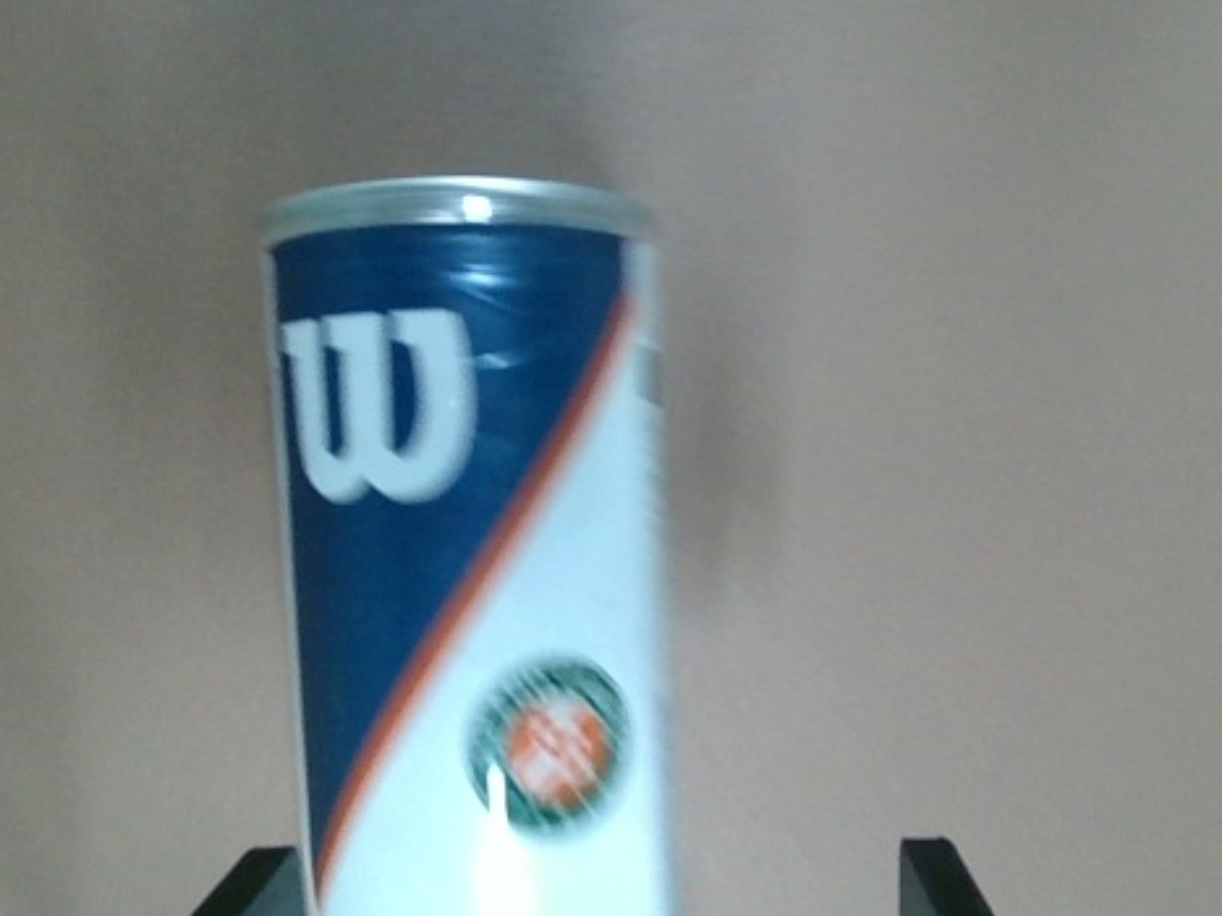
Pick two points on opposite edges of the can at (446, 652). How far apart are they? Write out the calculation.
Physical size ≈ 5.3 cm
Edge pixels: (295, 660), (664, 641)
Size in the image = √((664 - 295)² + (660 - 641)²) = 369 px
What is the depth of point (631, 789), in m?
0.14
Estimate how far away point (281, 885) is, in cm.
14.0
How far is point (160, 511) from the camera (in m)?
0.23
